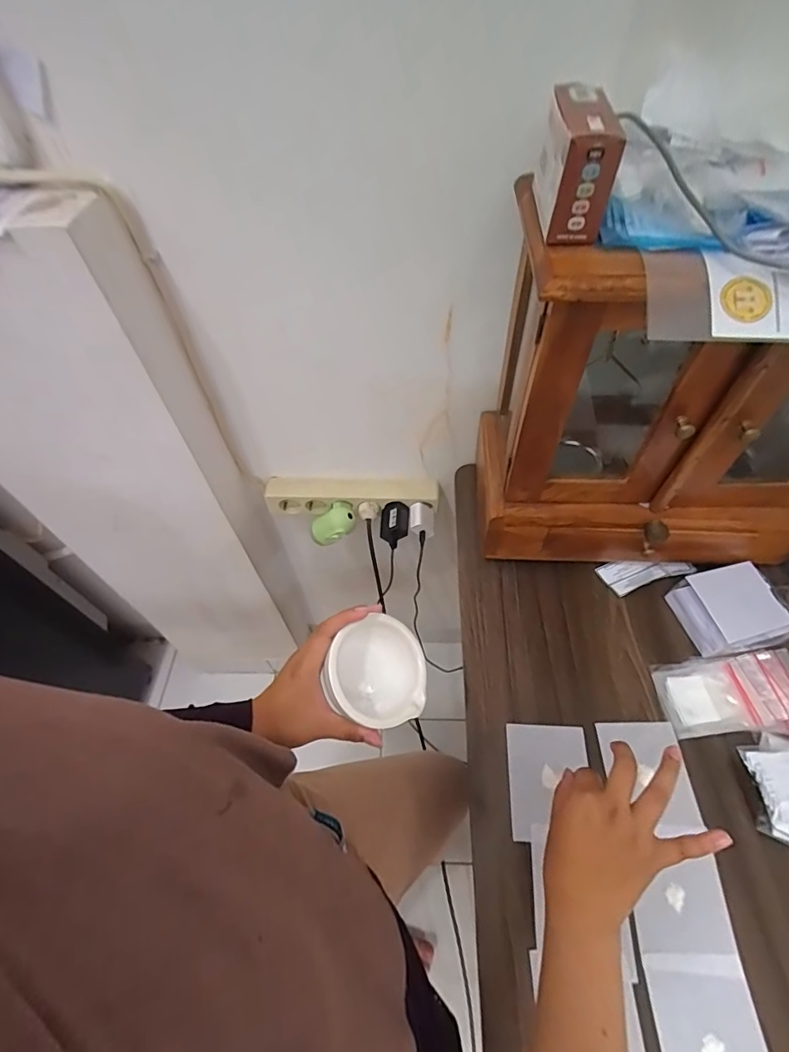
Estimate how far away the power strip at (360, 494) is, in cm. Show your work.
Edge pixels: (264, 495), (439, 496)
Actual size: about 29.6 cm
Apparent size = sqrt((439 - 264)^2 + (496 - 495)^2) = 175 px
Focal length: about 480 px
Distance = focal length * actual size / apparent size = 480 * 29.6 / 175 = 81.2 cm
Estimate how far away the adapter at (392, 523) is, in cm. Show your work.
Edge pixels: (395, 501), (392, 551)
Actual size: about 8.1 cm
Apparent size = sqrt((395 - 392)^2 + (551 - 501)^2) = 50 px
Distance = focal length * actual size / apparent size = 480 * 8.1 / 50 = 77.8 cm
